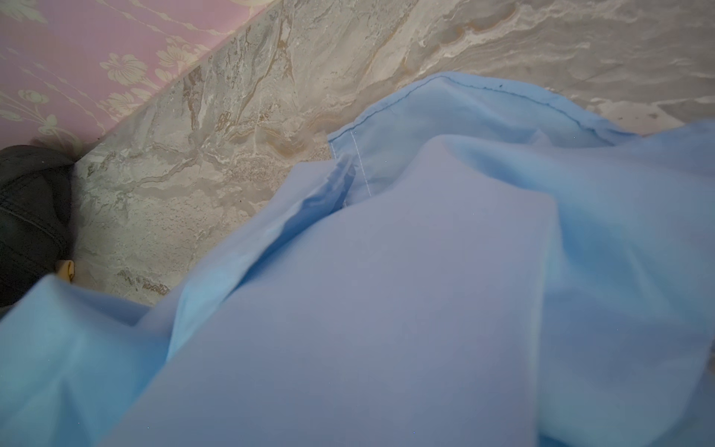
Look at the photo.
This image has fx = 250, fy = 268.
Tell me the distance from the viewpoint to the point at (103, 256). (Unit: millimetres) Leave out the unit. Answer: 314
What distance is the point at (445, 51) from the camera at (millimetres)? Leave out the unit. Answer: 185
Okay, the point at (140, 113) versus the point at (463, 113): which one's closer to the camera? Answer: point at (463, 113)
how far away is the point at (122, 270) from the point at (140, 113)
(Unit: millimetres) Leave out the unit. Answer: 193
How far is the point at (445, 51) to the point at (94, 111) (millimetres)? Leave out the unit. Answer: 478
Which has the larger distance to the camera, the point at (94, 111) or the point at (122, 270)? Answer: point at (94, 111)
distance from camera to the point at (94, 177) (millimetres)? Leave out the unit. Answer: 355
